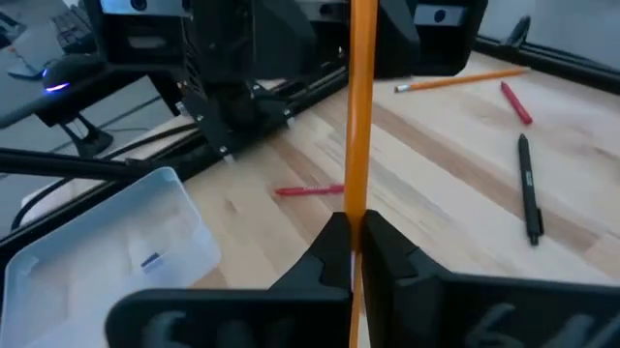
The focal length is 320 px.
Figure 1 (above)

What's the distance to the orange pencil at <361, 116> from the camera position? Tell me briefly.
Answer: I'd estimate 9.3 centimeters.
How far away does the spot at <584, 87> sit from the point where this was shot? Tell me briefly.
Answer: Its depth is about 39.7 centimeters.
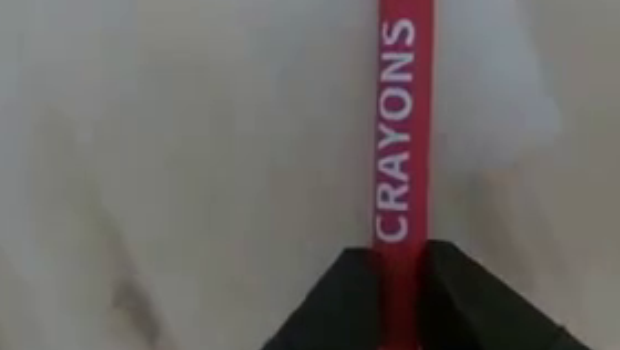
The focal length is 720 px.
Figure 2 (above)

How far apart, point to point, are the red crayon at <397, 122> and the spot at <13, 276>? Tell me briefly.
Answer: The distance is about 6.8 centimeters.
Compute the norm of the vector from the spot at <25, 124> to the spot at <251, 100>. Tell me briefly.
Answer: Around 3.6 centimeters.
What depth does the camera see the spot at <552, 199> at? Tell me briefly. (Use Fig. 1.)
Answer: The spot at <552, 199> sits about 30.6 centimeters away.
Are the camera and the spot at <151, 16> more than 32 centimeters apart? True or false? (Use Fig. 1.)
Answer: False.
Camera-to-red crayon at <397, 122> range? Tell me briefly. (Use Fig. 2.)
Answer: Close to 10.1 centimeters.
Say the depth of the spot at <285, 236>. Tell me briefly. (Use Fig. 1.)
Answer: 34.6 centimeters from the camera.
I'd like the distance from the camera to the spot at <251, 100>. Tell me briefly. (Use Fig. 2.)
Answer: Around 11.2 centimeters.
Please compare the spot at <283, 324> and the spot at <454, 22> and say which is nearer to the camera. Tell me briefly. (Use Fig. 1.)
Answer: The spot at <283, 324> is the nearer one.
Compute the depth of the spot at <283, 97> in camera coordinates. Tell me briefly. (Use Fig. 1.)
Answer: Roughly 49.6 centimeters from the viewpoint.
